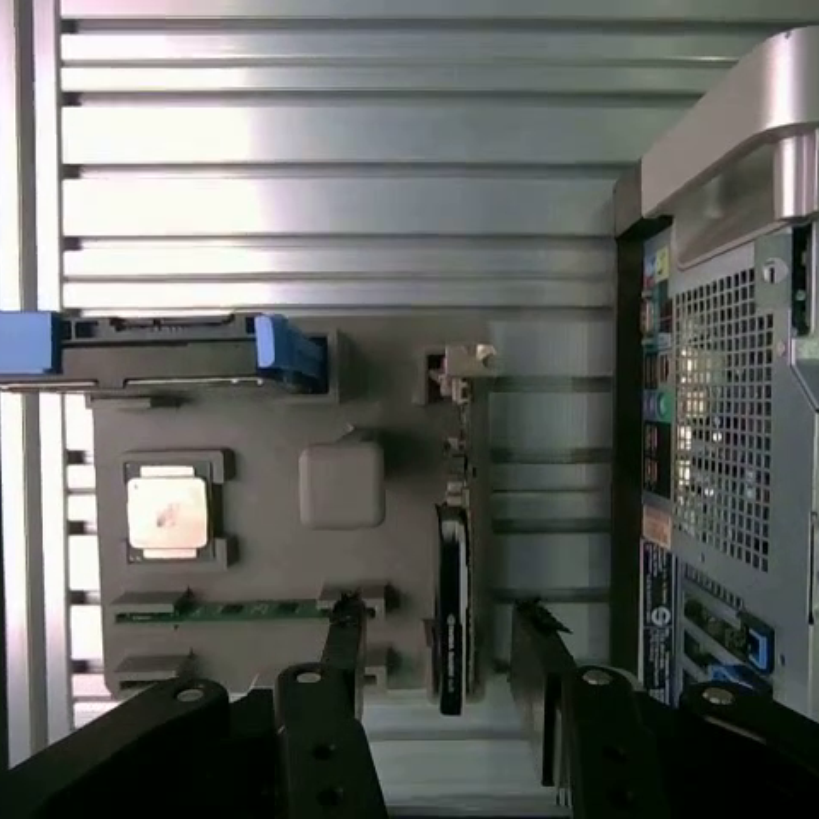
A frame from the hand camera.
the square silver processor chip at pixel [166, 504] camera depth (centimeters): 35.4
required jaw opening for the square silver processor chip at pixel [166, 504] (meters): 0.043
